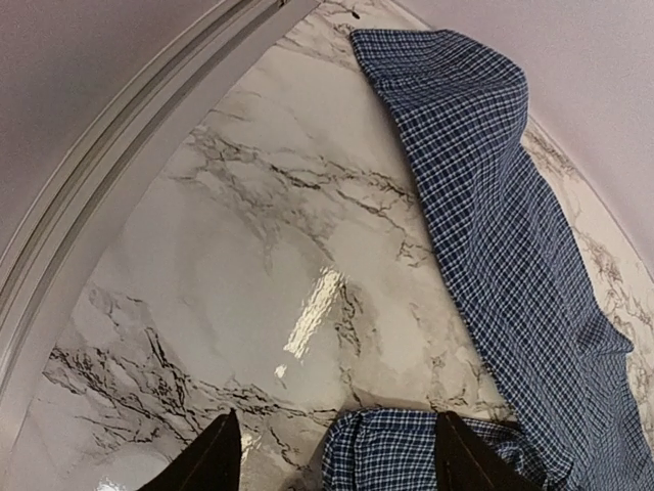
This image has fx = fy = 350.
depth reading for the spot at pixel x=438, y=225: 203 millimetres
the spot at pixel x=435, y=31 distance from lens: 267 millimetres
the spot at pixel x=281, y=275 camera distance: 178 millimetres
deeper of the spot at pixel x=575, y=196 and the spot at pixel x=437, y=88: the spot at pixel x=575, y=196
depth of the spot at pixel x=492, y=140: 210 millimetres
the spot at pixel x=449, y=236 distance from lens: 204 millimetres
